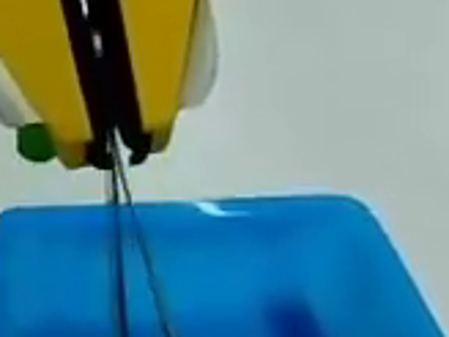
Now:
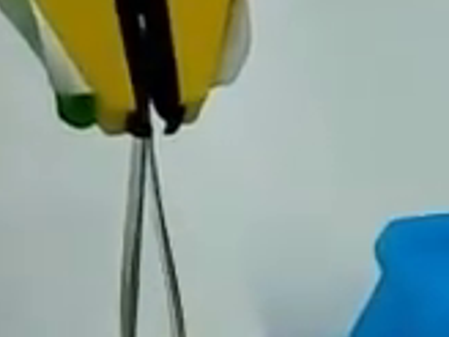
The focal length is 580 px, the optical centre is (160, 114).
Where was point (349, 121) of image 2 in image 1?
hidden
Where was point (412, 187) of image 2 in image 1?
[164, 186]
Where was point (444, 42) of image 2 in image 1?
[277, 41]
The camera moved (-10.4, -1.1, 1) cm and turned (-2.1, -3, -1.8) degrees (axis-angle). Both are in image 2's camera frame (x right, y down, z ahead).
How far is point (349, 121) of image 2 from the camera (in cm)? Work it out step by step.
Match in image 1: hidden, so can't triangulate
Depth ≈ 29.3 cm
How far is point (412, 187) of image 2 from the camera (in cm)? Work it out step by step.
Match in image 1: (164, 186)
Lens distortion: too large to triangulate
Depth ≈ 25.3 cm
